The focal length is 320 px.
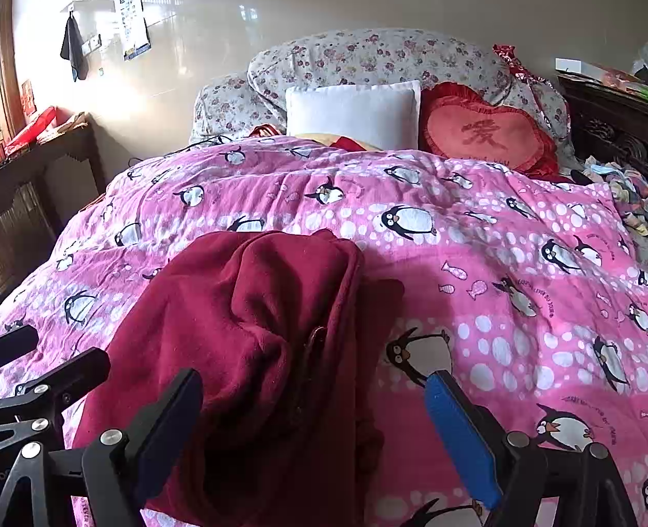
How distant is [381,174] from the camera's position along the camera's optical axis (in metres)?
0.410

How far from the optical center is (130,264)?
365mm

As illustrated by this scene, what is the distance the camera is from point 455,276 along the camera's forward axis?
0.261 m

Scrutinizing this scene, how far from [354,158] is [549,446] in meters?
0.525

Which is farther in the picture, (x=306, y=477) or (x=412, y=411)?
(x=412, y=411)

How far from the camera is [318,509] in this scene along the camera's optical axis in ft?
0.384

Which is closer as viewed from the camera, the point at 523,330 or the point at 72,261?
the point at 523,330

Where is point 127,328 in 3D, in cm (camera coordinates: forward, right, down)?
(19.8, -14.5, 4.6)

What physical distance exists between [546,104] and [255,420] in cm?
118.6

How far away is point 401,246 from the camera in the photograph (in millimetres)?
296

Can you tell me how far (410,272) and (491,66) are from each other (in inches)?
37.84

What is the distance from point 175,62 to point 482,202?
1.505m

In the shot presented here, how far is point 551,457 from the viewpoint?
0.184 ft

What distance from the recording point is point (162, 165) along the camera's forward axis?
53.6 cm

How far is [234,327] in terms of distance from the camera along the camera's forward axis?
17.4 centimetres

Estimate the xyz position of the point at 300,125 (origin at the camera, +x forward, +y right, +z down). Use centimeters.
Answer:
(87.4, -6.7, -40.9)

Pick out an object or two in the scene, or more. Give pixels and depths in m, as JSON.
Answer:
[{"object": "quilt", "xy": [526, 322], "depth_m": 0.230}]

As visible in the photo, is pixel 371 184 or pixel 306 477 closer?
pixel 306 477
